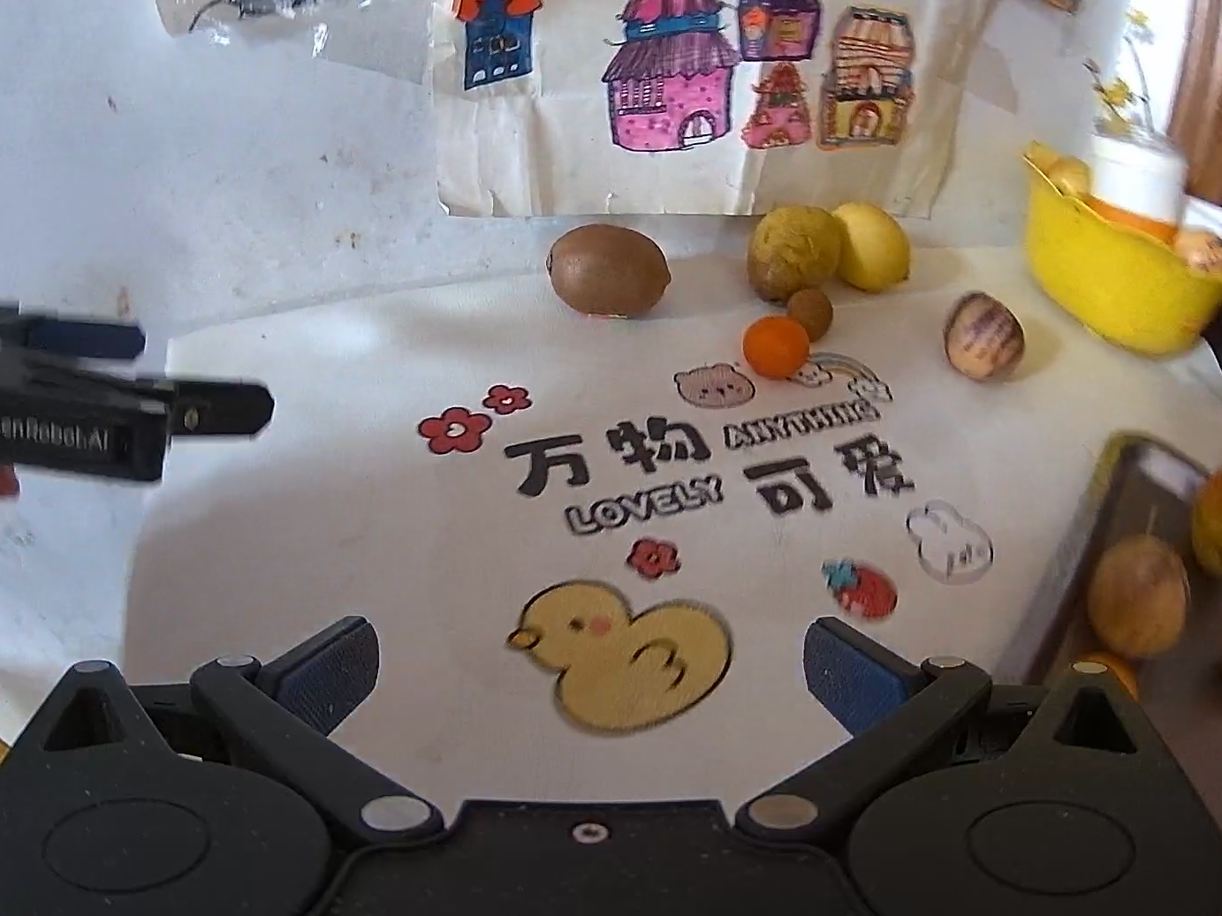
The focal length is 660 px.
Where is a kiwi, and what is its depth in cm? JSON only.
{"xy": [610, 271], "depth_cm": 32.3}
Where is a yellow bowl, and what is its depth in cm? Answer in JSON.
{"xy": [1120, 279], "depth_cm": 32.4}
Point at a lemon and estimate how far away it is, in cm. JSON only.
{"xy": [875, 260], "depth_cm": 36.6}
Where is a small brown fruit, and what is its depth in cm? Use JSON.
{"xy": [1140, 590], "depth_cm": 18.0}
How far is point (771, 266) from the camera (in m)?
0.348
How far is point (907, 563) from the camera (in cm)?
23.5
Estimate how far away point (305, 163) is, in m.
0.301
